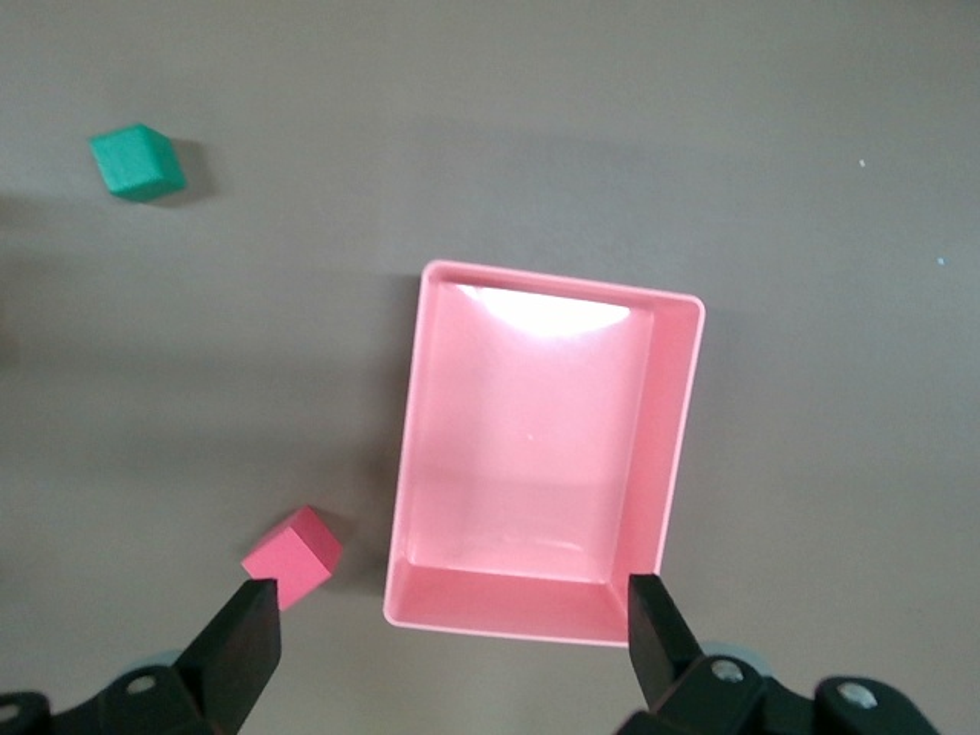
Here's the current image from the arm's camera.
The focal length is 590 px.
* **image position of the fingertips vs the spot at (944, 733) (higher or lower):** higher
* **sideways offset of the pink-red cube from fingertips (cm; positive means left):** +16.7
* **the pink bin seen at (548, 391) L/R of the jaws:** right
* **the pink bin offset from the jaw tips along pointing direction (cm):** 43.9
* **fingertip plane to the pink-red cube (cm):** 37.0
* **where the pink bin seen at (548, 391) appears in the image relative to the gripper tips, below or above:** above
